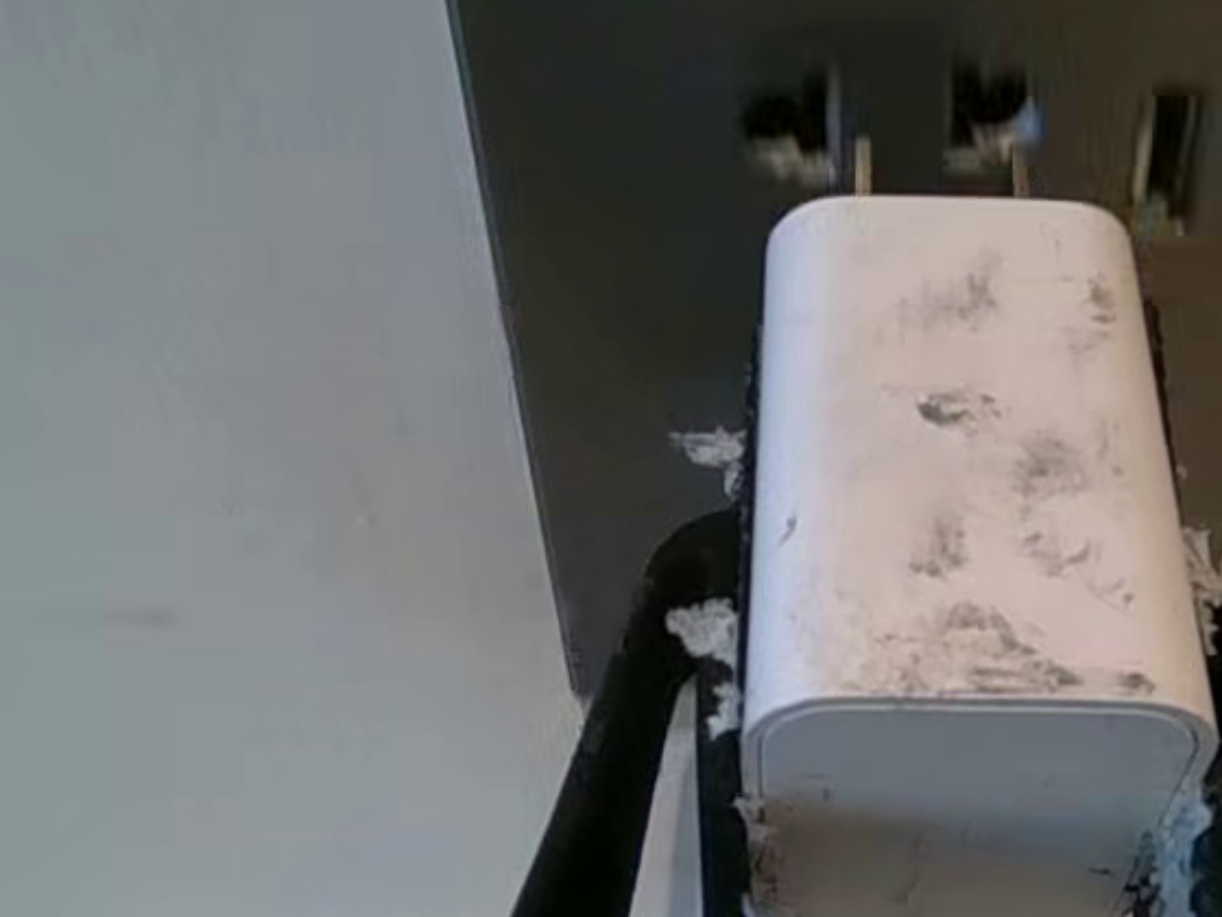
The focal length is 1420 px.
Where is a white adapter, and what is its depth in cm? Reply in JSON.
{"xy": [983, 736], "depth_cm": 8.7}
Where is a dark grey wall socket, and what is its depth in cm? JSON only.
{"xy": [1137, 20], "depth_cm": 11.0}
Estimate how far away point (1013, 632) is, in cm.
8.7
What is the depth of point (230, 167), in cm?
12.1
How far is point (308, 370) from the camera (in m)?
0.135
